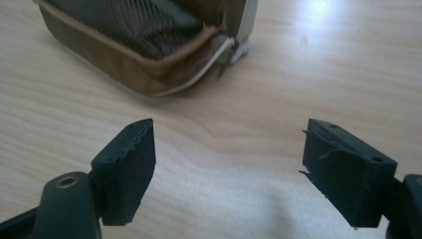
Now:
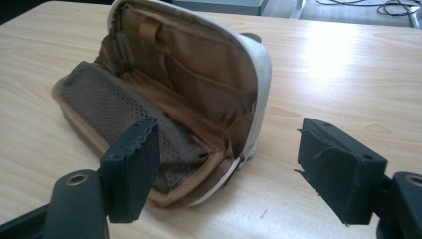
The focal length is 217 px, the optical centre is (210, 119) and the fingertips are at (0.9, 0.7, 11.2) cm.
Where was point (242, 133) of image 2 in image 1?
[237, 12]
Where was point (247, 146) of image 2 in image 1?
[241, 34]
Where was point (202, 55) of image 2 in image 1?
out of view
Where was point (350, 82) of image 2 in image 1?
out of view
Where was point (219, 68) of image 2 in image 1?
out of view
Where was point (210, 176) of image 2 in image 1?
[205, 47]
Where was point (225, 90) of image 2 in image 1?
out of view
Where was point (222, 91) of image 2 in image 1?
out of view
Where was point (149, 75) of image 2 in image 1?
out of view
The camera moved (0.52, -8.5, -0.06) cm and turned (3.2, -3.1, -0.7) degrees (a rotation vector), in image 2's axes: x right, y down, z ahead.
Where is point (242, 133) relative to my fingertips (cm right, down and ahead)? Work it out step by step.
In image 1: (237, 12)
Lens distortion: small
Corrected for the turn = (237, 12) rotated by (-3.2, 3.1, 0.7) degrees = (249, 26)
Parallax in y = 26 − 133 = -107 px
Pixels from centre = 26 − 119 = -93 px
Depth = (focal length × move down − pixels from centre × move ahead) / parallax = (217 × (-8.5) − (-93) × (-0.06)) / (-107) = (-1844.5 − 5.58) / (-107) = -1850.08 / (-107) = 17.3 cm
Right of the camera = (x − centre x) × depth / focal length = (242 − 210) × 17.3 / 217 = 2.6 cm
Down from the camera = (y − centre y) × depth / focal length = (133 − 119) × 17.3 / 217 = 1.1 cm
From the fingertips = (right, down, depth) − fingertips = (2.6, 1.1, 17.3) − (0.9, 0.7, 11.2) = (1.7, 0.4, 6.1) cm
Between the fingers? no
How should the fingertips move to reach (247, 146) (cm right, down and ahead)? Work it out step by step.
In image 1: (241, 34)
Lens distortion: small
Corrected for the turn = (241, 34) rotated by (-3.2, 3.1, 0.7) degrees = (253, 47)
Parallax in y = 47 − 146 = -99 px
Pixels from centre = 47 − 119 = -72 px
Depth = (focal length × move down − pixels from centre × move ahead) / parallax = (217 × (-8.5) − (-72) × (-0.06)) / (-99) = (-1844.5 − 4.32) / (-99) = -1848.82 / (-99) = 18.7 cm
Right of the camera = (x − centre x) × depth / focal length = (247 − 210) × 18.7 / 217 = 3.2 cm
Down from the camera = (y − centre y) × depth / focal length = (146 − 119) × 18.7 / 217 = 2.3 cm
From the fingertips = (right, down, depth) − fingertips = (3.2, 2.3, 18.7) − (0.9, 0.7, 11.2) = (2.3, 1.6, 7.5) cm
Between the fingers? no
